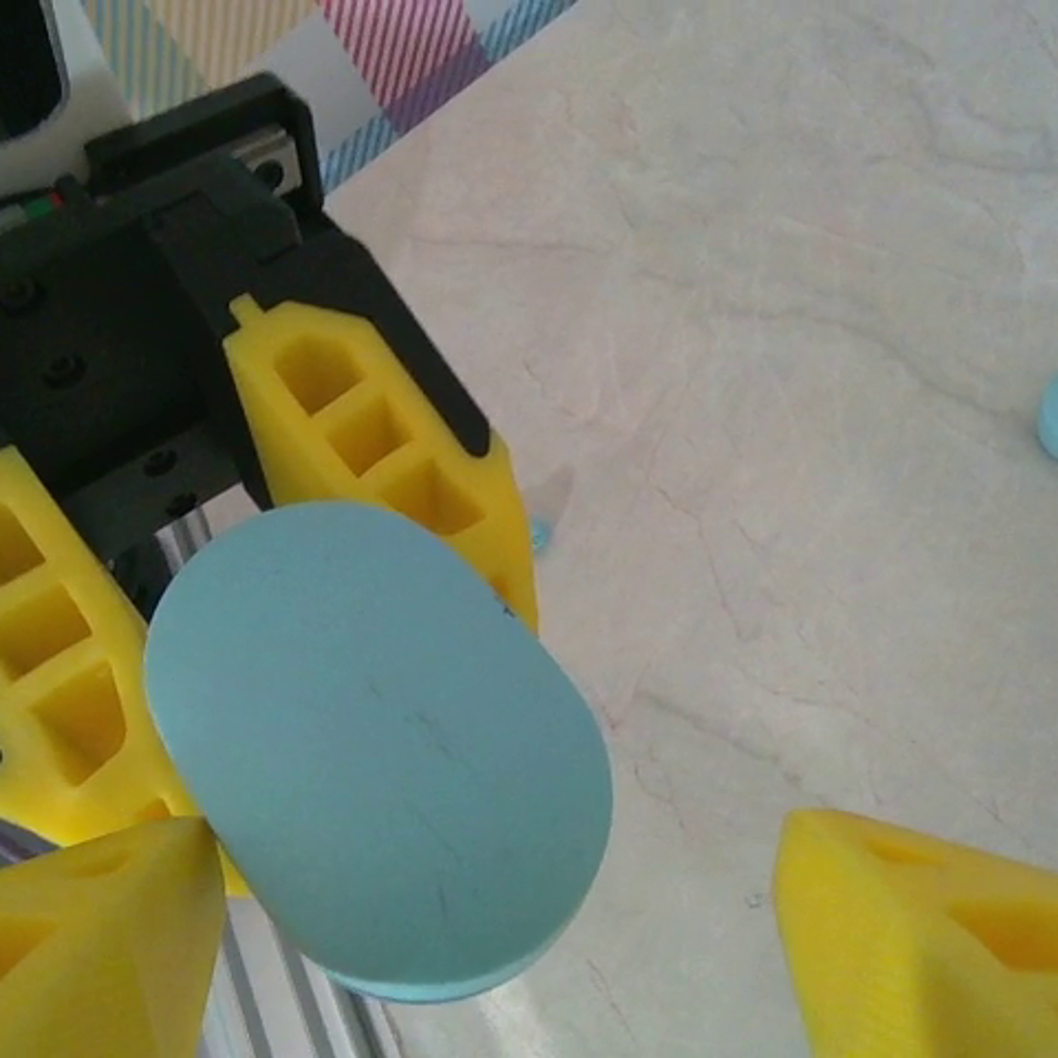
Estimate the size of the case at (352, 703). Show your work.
True size ~ 5.8 cm
Endpoints: (230, 532), (534, 958)
Size in pixels = sqrt((534 - 230)**2 + (958 - 532)**2) = 523 px
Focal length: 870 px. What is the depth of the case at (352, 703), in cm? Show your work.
Distance = focal length * true size / size in pixels = 870 * 5.8 / 523 = 9.6 cm
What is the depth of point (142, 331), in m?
0.134
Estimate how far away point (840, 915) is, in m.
0.077
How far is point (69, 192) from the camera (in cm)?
12.2
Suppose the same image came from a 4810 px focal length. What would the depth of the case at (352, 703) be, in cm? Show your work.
Distance = focal length * true size / size in pixels = 4810 * 5.8 / 523 = 53.3 cm
